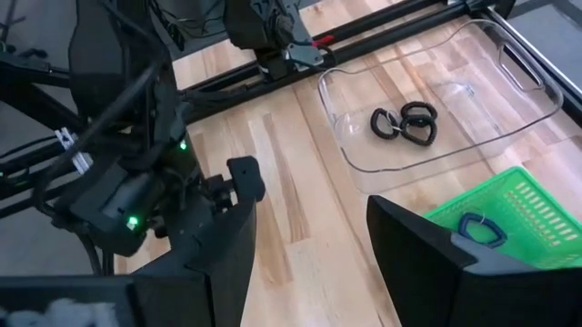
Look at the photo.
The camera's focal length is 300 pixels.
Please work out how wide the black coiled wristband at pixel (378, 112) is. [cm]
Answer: 5.0
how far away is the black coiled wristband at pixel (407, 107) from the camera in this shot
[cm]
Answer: 47.1
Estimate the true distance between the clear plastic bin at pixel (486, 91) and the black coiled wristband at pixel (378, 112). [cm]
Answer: 17.4
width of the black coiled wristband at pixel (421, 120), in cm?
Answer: 5.1
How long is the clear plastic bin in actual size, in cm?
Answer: 33.6
